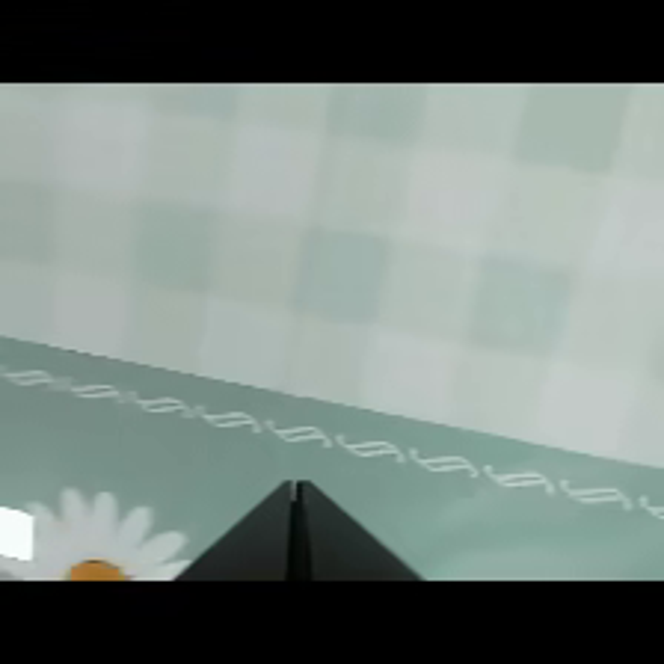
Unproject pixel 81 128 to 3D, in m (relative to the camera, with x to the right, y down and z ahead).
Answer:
(-0.097, -0.112, 0.319)

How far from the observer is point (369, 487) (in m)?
0.344

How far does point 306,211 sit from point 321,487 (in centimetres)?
13.9

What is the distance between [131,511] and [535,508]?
8.26 inches

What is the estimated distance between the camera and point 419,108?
29.2 centimetres

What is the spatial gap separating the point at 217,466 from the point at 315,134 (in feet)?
0.560

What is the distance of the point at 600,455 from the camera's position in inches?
12.67

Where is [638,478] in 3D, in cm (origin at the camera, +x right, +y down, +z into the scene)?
(16.6, 5.2, 32.2)

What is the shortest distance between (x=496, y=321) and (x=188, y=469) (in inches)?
6.76

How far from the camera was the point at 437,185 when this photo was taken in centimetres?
29.9

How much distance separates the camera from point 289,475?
0.350 metres

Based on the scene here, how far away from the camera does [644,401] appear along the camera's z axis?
0.311m

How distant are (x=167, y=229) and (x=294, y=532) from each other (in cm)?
19.5

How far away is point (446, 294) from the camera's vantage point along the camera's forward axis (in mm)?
311

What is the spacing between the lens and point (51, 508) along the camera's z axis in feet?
1.240

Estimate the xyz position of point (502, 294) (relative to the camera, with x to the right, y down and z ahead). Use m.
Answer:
(0.097, -0.034, 0.307)

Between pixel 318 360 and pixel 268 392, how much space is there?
0.101 feet

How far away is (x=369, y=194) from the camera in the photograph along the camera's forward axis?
12.01 inches
